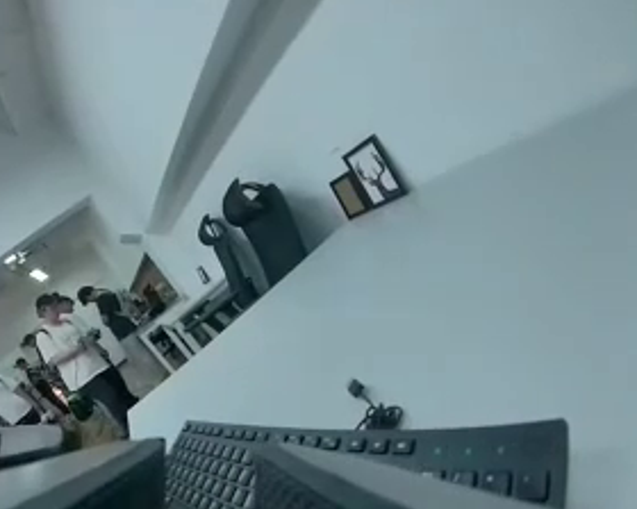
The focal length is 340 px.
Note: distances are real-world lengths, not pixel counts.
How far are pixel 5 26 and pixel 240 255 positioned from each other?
223.2cm

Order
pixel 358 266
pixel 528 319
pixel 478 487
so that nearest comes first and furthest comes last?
pixel 478 487
pixel 528 319
pixel 358 266

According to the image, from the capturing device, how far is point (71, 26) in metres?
1.312

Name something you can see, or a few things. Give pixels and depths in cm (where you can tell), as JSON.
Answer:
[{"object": "keyboard", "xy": [458, 453], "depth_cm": 17.3}, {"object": "person", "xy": [69, 337]}]

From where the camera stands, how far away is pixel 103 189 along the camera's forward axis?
2.836 meters

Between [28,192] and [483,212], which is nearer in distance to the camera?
[483,212]

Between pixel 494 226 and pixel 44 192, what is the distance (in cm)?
346.7

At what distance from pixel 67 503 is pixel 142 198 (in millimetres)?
2572

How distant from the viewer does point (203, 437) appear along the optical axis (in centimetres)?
36.7

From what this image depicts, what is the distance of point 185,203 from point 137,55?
1113 millimetres

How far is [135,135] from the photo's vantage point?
1.649m

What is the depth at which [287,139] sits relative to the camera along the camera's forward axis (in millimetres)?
1226

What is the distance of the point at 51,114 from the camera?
2.575m

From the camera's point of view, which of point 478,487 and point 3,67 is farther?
point 3,67

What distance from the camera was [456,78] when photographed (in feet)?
2.480

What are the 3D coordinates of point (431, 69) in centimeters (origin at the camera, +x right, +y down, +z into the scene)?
(27.6, -42.7, 77.6)

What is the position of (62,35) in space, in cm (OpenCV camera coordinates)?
(-136.7, -131.9, 143.5)

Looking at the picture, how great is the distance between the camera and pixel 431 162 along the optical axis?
36.96 inches
